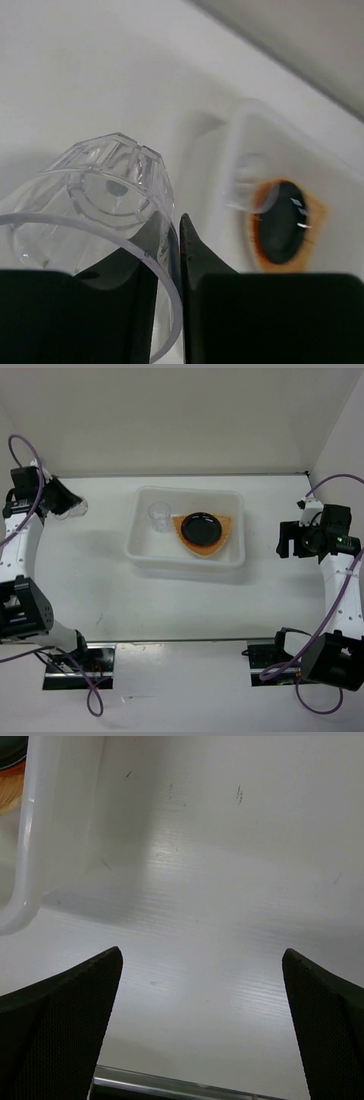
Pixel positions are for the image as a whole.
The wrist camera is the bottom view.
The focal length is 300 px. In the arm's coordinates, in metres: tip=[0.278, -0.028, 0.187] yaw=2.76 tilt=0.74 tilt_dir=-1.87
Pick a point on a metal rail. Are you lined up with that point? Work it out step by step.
Metal rail: pixel (161, 1087)
Going straight down, the gripper lands at: (222, 911)
Error right in the image ≈ -0.074 m
Error up in the image ≈ -0.216 m
Image right, in the arm's axes = (cos(yaw), sin(yaw)) = (cos(2.76), sin(2.76)) = (-0.928, 0.372)
Image up, in the arm's axes = (-sin(yaw), cos(yaw)) = (-0.372, -0.928)
Move = error right × image right + error up × image up = -0.074 × (-0.928, 0.372) + (-0.216) × (-0.372, -0.928) = (0.149, 0.173) m
Target = tip + move = (0.278, -0.028) + (0.149, 0.173) = (0.427, 0.145) m
Distance to move = √(0.149² + 0.173²) = 0.228 m
Lined up (within 0.02 m)? 0.228 ≥ 0.02, so no
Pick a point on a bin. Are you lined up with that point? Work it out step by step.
Bin: pixel (24, 849)
Going straight down, the gripper lands at: (222, 911)
Error right in the image ≈ -0.124 m
Error up in the image ≈ 0.057 m
Image right, in the arm's axes = (cos(yaw), sin(yaw)) = (cos(2.76), sin(2.76)) = (-0.928, 0.372)
Image up, in the arm's axes = (-sin(yaw), cos(yaw)) = (-0.372, -0.928)
Move = error right × image right + error up × image up = -0.124 × (-0.928, 0.372) + 0.057 × (-0.372, -0.928) = (0.094, -0.099) m
Target = tip + move = (0.278, -0.028) + (0.094, -0.099) = (0.372, -0.127) m
Distance to move = √(0.094² + (-0.099)²) = 0.137 m
Lined up (within 0.02 m)? 0.137 ≥ 0.02, so no
